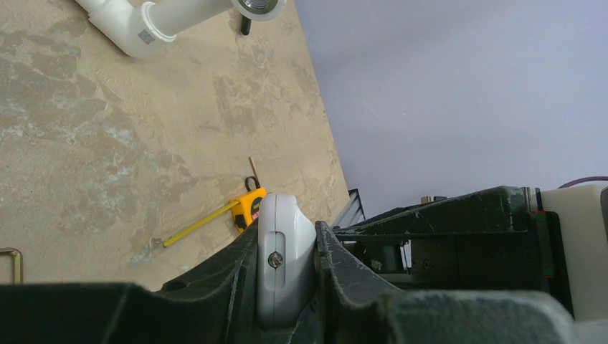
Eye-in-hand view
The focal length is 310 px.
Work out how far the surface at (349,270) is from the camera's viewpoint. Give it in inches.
3.4

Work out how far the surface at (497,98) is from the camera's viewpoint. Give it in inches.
25.6

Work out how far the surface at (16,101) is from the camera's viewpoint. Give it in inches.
7.7

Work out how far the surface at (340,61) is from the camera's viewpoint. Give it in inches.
29.3

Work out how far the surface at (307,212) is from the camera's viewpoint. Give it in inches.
21.2

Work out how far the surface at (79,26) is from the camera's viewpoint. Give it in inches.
9.5

